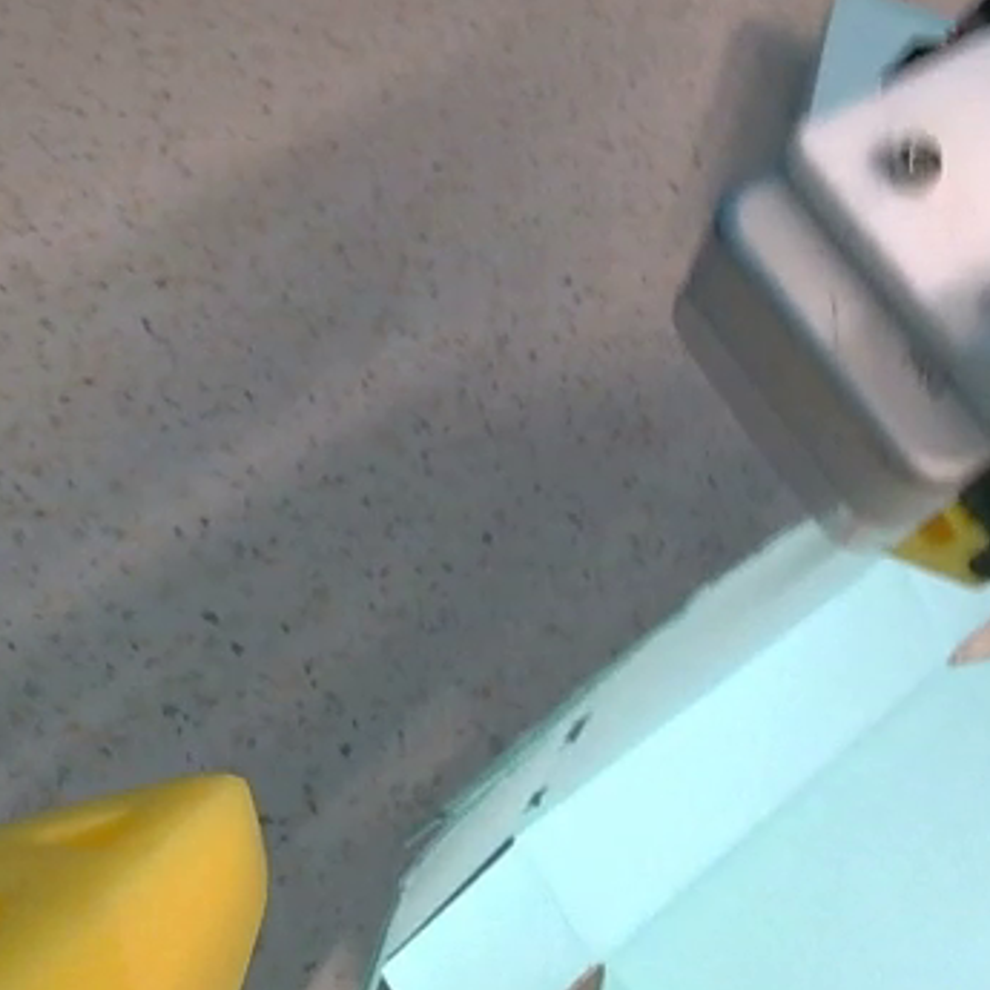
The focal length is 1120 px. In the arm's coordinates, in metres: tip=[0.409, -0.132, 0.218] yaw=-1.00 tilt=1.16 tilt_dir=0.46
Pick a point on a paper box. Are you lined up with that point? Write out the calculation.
Paper box: pixel (836, 893)
Where the gripper would land if lowered vertically: below the picture
Offset right in the picture ≈ 0.095 m
Offset up in the picture ≈ 0.058 m
Picture right, in the arm's axes = (cos(yaw), sin(yaw)) = (cos(-1.00), sin(-1.00)) = (0.540, -0.841)
Picture up, in the arm's axes = (-sin(yaw), cos(yaw)) = (0.841, 0.540)
Move = offset right × picture right + offset up × picture up = 0.095 × (0.540, -0.841) + 0.058 × (0.841, 0.540) = (0.100, -0.049) m
Goal = tip + move = (0.409, -0.132) + (0.100, -0.049) = (0.509, -0.181) m
Distance to move = √(0.100² + (-0.049)²) = 0.111 m
Lined up (within 0.02 m)? 0.111 ≥ 0.02, so no
